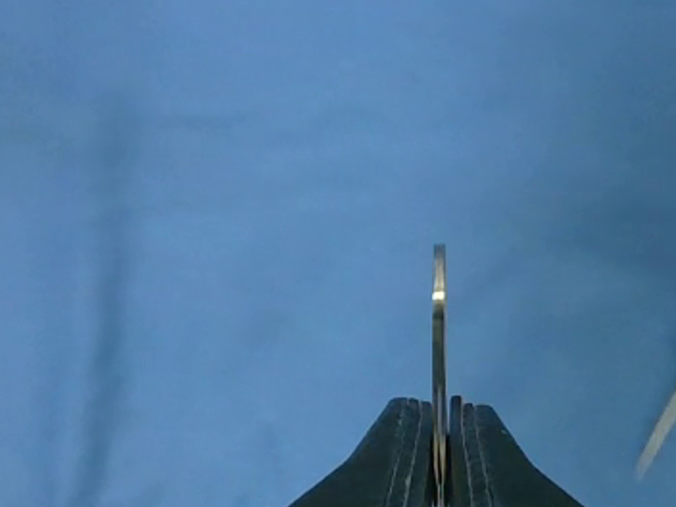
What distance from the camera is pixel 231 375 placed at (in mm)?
265

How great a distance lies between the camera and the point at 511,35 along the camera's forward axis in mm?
211

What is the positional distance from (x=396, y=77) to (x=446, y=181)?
3.3 centimetres

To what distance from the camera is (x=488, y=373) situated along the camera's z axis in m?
0.243

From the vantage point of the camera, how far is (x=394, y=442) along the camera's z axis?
0.112m

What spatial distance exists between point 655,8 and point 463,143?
0.064 metres

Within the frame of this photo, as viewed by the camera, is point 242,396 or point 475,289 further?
point 242,396

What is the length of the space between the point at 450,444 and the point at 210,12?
0.512ft

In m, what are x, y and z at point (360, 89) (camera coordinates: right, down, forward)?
(0.007, -0.048, 0.226)

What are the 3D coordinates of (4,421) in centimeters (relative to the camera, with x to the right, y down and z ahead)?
(-12.1, 6.2, 29.2)

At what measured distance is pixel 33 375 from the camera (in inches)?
11.12

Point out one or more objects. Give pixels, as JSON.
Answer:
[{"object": "thin steel instrument", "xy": [438, 325]}]

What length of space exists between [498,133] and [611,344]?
3.00 inches

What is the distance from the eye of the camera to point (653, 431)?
0.774 feet

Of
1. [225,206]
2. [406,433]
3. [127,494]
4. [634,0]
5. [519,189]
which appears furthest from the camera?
[127,494]

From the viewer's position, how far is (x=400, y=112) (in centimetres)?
22.5

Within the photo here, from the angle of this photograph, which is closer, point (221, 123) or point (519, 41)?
point (519, 41)

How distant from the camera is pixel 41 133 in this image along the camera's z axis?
0.253m
